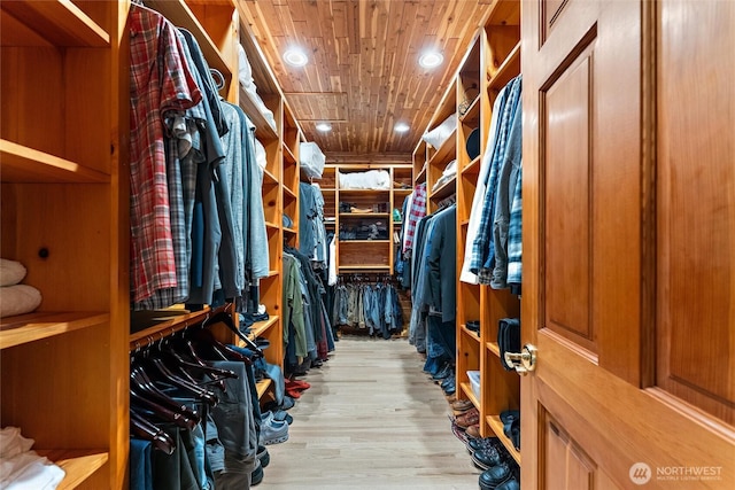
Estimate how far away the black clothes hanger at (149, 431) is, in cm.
86.3
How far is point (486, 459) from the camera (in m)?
1.748
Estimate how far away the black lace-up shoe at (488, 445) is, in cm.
183.8
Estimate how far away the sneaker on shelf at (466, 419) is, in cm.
208.2
